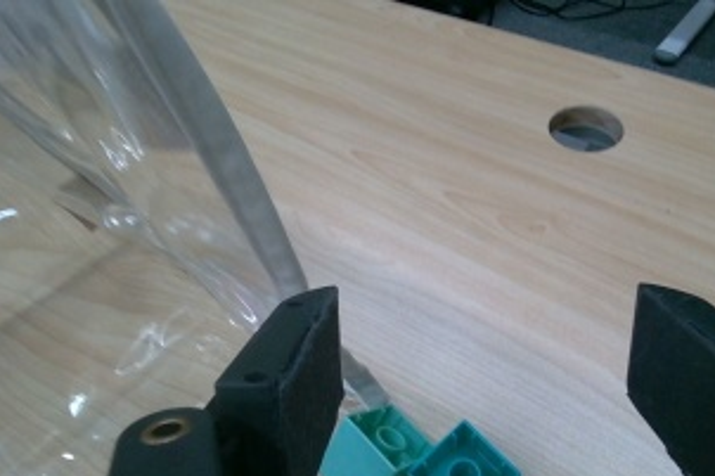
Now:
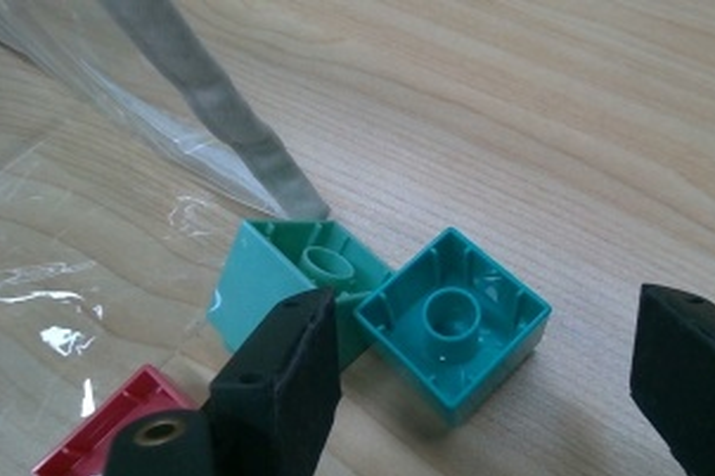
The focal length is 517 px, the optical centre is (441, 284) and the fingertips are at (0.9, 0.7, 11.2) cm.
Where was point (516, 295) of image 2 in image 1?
[501, 465]
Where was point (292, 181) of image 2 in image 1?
[369, 384]
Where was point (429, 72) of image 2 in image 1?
[452, 290]
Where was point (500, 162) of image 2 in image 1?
[497, 360]
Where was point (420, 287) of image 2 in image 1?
[445, 456]
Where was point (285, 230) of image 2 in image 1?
[366, 418]
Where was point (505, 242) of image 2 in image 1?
[499, 418]
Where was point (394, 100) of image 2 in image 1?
[428, 311]
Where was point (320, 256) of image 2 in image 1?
[387, 434]
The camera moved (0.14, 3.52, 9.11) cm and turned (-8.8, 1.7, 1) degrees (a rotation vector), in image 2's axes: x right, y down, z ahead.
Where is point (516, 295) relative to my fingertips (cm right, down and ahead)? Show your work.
Same point in image 1: (501, 465)
Lens distortion: small
Corrected for the turn = (501, 465) rotated by (8.8, -1.7, -1) degrees = (486, 378)
Parallax in y = 378 - 295 = 83 px
Pixels from centre = 378 - 284 = 94 px
Depth = (focal length · move down - pixels from centre · move ahead) / parallax = (517 · 3.52 - 94 · 9.11) / 83 = (1819.84 - 856.34) / 83 = 963.5 / 83 = 11.6 cm
Right of the camera = (x - centre x) · depth / focal length = (516 - 441) · 11.6 / 517 = 1.7 cm
Down from the camera = (y - centre y) · depth / focal length = (295 - 284) · 11.6 / 517 = 0.2 cm
Offset = (right, down, depth) - fingertips = (1.7, 0.2, 11.6) - (0.9, 0.7, 11.2) = (0.8, -0.5, 0.4) cm
Would closing now pinch that exact spot? yes
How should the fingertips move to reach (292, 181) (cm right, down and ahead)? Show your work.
Same point in image 1: (369, 384)
Lens distortion: small
Corrected for the turn = (369, 384) rotated by (8.8, -1.7, -1) degrees = (356, 305)
Parallax in y = 305 - 181 = 124 px
Pixels from centre = 305 - 284 = 21 px
Depth = (focal length · move down - pixels from centre · move ahead) / parallax = (517 · 3.52 - 21 · 9.11) / 124 = (1819.84 - 191.31) / 124 = 1628.53 / 124 = 13.1 cm
Right of the camera = (x - centre x) · depth / focal length = (292 - 441) · 13.1 / 517 = -3.8 cm
Down from the camera = (y - centre y) · depth / focal length = (181 - 284) · 13.1 / 517 = -2.6 cm
Offset = (right, down, depth) - fingertips = (-3.8, -2.6, 13.1) - (0.9, 0.7, 11.2) = (-4.7, -3.3, 1.9) cm
Would closing now pinch that exact spot? no
